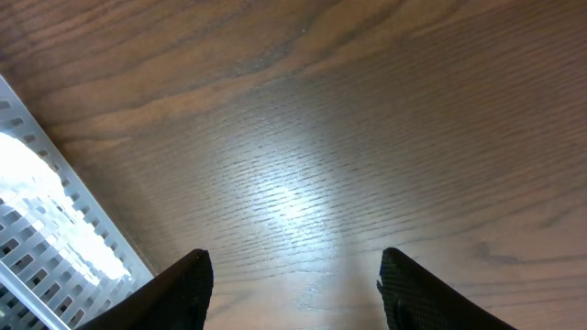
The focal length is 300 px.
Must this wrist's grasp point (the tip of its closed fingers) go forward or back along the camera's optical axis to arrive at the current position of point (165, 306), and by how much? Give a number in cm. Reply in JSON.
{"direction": "back", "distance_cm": 3.1}

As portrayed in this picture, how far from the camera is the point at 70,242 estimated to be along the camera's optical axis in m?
0.226

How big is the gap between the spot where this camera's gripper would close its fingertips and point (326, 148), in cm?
14.1

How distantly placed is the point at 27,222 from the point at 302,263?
21.2cm

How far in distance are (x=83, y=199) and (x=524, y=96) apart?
0.339 metres

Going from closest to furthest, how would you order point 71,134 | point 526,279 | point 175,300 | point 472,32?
point 175,300 < point 472,32 < point 71,134 < point 526,279

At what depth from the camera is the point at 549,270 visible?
25.8cm

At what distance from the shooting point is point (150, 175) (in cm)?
24.7

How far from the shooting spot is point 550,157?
0.214 meters

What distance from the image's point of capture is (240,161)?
0.770 feet

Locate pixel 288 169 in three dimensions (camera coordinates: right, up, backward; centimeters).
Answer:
(-0.2, -0.4, -23.4)

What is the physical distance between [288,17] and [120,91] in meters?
0.133

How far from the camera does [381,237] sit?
0.256m

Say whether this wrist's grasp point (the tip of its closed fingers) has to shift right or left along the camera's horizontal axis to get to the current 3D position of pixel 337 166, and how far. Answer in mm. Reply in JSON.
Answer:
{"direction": "right", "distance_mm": 37}

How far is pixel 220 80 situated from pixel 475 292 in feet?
0.960

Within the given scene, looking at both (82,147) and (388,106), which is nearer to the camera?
(388,106)

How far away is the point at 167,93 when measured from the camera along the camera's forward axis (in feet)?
0.705

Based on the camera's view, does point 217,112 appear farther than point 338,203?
No

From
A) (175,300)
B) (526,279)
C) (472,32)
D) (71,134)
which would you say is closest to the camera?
(175,300)

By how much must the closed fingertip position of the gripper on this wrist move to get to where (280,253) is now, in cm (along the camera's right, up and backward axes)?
(-1.0, -4.7, -17.7)

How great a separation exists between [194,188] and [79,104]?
10.7 centimetres

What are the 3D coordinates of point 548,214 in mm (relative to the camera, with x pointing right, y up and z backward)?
(204, -40, -234)

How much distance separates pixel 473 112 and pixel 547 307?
21.6cm

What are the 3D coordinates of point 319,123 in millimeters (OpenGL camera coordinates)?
(21, 29, -217)

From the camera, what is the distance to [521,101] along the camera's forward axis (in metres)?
0.199

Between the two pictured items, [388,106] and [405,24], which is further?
[388,106]

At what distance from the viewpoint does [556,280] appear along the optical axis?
26.1cm
